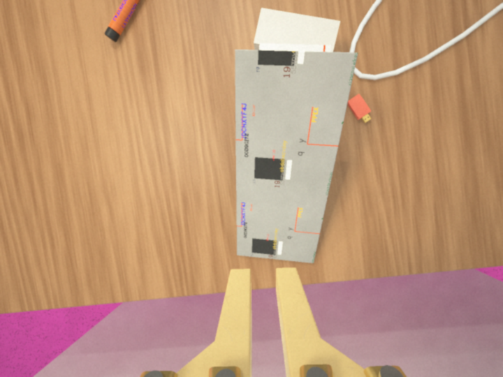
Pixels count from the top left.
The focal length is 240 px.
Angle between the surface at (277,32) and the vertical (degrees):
90 deg
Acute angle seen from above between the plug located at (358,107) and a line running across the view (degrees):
56 deg
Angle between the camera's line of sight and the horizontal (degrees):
84 deg
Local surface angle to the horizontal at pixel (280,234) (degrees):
27 deg
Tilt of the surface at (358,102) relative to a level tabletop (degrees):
0 deg
